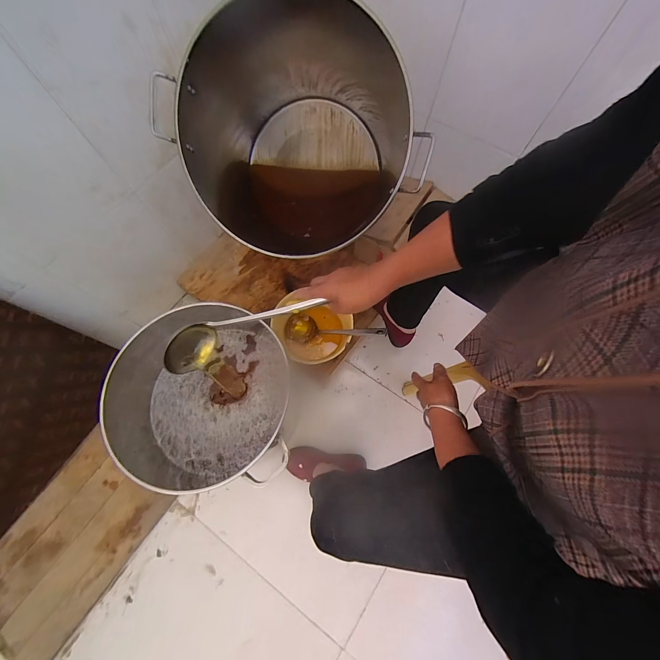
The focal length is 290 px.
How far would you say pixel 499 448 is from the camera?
309mm

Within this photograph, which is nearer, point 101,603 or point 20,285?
point 20,285

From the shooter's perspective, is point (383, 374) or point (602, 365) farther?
point (383, 374)

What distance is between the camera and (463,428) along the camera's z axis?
35.6cm

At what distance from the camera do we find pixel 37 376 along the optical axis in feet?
2.185

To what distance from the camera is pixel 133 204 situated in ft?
2.266

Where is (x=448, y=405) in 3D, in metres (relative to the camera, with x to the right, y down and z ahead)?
(0.158, 0.101, 0.389)

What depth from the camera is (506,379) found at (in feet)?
1.043

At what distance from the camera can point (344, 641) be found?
719 mm

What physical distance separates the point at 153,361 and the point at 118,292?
0.827ft

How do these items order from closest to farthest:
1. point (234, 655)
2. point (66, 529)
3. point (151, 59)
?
point (151, 59) < point (234, 655) < point (66, 529)

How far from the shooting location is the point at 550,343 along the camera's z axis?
0.688 feet

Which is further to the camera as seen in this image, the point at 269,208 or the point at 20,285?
the point at 269,208

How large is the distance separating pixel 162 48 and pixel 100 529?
1.126 meters

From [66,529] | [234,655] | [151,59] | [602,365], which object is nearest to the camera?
[602,365]

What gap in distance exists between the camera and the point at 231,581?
29.52 inches

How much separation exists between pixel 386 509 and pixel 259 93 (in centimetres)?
115.3

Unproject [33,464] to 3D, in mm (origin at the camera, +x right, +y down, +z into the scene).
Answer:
(-761, 346, 750)

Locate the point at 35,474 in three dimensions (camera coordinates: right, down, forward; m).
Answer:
(-0.766, 0.375, 0.758)

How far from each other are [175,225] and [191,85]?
379 mm

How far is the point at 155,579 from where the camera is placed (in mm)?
751

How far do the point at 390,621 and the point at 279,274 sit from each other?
3.211 feet

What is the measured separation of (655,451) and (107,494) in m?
1.074
